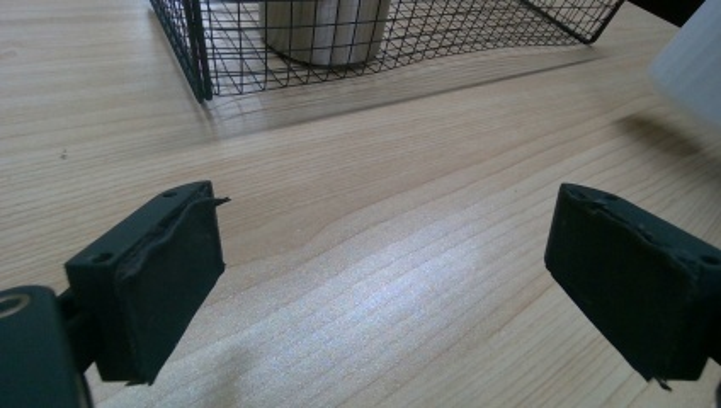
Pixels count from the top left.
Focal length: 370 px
Looking at this photo, what's the depth of pixel <538, 16> (inches)? Number only.

15.0

If I'm looking through this camera, how far away is pixel <653, 38> (inches)? Number only.

15.9

What's the camera depth reading for pixel <448, 276> (inches)? Number only.

6.3

Which is farther away in this picture, pixel <126, 53> or pixel <454, 305>?

pixel <126, 53>

distance from camera to pixel <56, 279> (inches)? Number only.

5.1

is pixel <323, 60> further away than 4 inches from cam
Answer yes or no.

Yes

